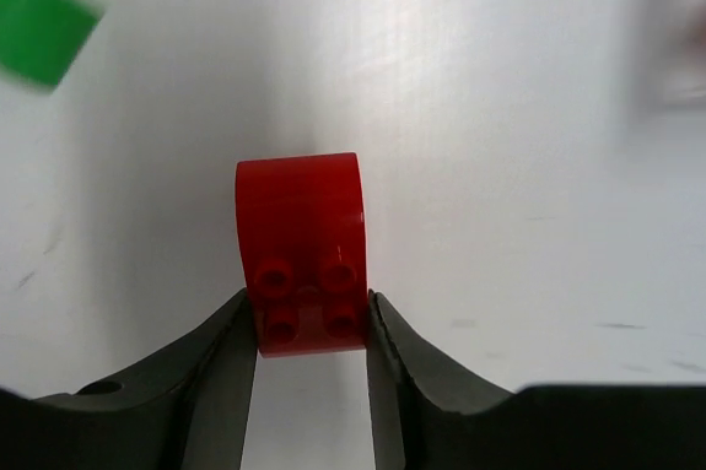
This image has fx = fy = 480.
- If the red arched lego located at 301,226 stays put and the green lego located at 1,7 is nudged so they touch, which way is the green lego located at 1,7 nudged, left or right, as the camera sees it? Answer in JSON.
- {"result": "right"}
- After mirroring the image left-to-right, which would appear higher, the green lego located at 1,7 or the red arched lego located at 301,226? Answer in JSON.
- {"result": "the green lego"}
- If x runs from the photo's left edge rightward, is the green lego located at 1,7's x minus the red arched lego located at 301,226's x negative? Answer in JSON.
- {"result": "yes"}
